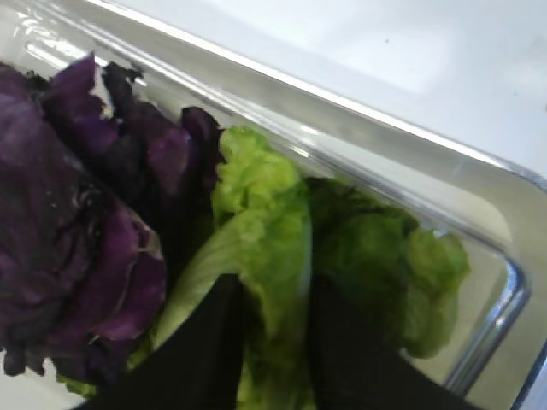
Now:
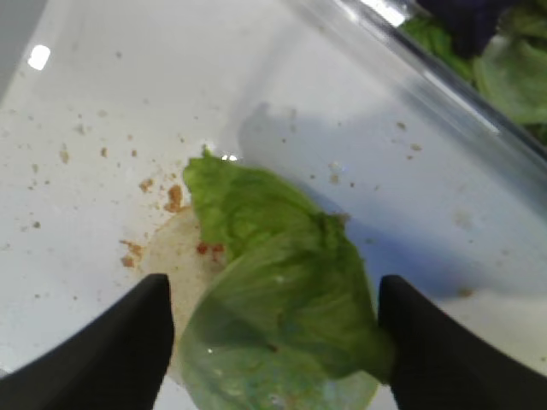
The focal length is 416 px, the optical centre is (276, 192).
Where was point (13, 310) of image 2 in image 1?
out of view
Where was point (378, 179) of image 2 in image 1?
out of view
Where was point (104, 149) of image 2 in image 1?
out of view
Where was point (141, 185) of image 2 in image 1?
out of view
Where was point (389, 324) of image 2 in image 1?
on the gripper
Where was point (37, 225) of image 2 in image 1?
out of view
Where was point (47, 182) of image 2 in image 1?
out of view
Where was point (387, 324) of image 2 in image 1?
on the gripper
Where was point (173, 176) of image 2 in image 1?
out of view
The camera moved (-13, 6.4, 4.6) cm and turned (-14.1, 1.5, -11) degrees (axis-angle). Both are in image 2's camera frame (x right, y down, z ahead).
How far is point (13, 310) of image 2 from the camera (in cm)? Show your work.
Same point in image 1: out of view, so can't triangulate
Depth ≈ 18.6 cm
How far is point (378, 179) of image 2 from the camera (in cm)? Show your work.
Same point in image 1: out of view, so can't triangulate
Depth ≈ 14.7 cm
